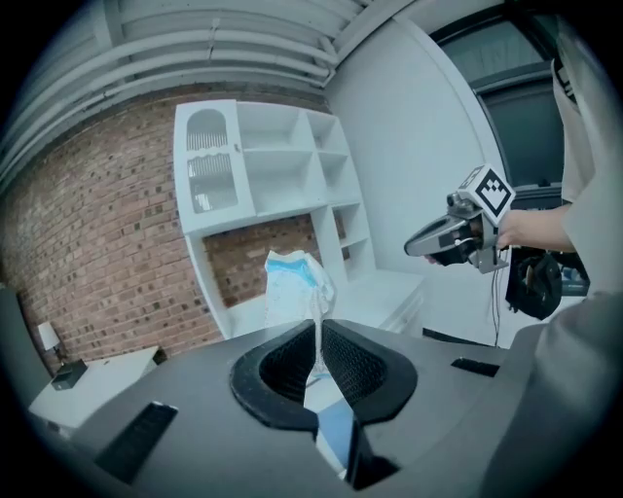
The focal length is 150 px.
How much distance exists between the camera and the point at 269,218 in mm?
795

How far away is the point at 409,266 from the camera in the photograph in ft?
3.440

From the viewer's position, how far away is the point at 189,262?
0.714 meters

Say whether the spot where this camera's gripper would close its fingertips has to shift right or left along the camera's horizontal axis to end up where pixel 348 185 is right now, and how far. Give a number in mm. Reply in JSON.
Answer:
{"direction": "right", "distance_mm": 233}

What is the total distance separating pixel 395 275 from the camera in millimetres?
901

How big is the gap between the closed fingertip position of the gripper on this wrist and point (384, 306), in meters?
0.628

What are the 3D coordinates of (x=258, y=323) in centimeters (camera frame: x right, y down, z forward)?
(-30.5, 40.1, 70.6)

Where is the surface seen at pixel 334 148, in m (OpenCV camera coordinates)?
(0.144, -0.776, 1.011)

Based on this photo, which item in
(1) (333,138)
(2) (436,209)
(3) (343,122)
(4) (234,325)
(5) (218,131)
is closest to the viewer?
(5) (218,131)

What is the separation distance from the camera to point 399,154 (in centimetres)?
88.4

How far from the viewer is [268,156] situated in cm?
69.5

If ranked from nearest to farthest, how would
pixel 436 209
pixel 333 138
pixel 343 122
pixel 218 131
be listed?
pixel 218 131 < pixel 436 209 < pixel 333 138 < pixel 343 122

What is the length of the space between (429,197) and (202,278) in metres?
1.357

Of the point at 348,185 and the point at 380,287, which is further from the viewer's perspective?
the point at 348,185

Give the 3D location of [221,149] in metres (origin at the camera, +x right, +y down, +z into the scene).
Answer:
(-0.419, -0.440, 0.517)

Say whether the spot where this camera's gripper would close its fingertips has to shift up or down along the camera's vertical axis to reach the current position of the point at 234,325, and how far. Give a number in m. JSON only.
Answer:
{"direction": "down", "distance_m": 0.379}

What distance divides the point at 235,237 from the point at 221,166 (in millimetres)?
439

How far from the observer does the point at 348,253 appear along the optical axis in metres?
1.249

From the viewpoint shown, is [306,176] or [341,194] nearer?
[306,176]

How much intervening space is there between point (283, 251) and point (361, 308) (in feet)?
2.089

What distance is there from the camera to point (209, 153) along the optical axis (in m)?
0.493

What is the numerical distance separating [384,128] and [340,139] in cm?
37.6

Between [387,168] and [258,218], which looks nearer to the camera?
[258,218]

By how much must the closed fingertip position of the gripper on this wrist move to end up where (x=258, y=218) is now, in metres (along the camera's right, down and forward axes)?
(-0.286, -0.199, 0.572)

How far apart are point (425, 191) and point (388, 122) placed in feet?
1.992

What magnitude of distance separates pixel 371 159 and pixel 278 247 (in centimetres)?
102.9

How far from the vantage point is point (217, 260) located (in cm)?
79.7
